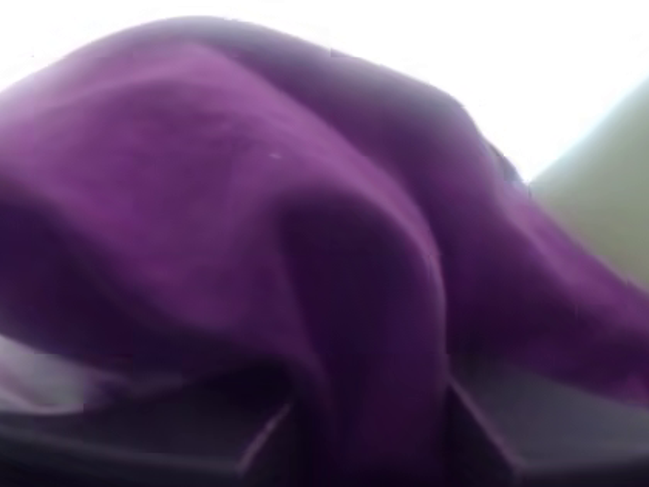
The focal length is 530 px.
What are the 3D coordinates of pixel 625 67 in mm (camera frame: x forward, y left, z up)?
(515, -342, 202)

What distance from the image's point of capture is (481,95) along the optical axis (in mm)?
551

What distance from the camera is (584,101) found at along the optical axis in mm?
549

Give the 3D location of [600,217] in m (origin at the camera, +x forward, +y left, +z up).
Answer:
(0.667, -0.382, 0.033)

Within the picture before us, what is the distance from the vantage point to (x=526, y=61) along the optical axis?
0.520 m

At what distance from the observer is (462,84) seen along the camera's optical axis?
544 mm

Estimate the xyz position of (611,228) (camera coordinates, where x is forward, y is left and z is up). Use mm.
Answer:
(681, -408, 18)

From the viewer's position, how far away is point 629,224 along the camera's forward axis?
678 mm

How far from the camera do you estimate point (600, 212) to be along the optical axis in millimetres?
662

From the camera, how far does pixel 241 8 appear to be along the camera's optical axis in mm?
496

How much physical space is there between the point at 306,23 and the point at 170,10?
5.64 inches

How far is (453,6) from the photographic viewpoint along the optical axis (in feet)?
1.591

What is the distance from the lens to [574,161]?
0.607 m

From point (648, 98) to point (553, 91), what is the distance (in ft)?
0.434
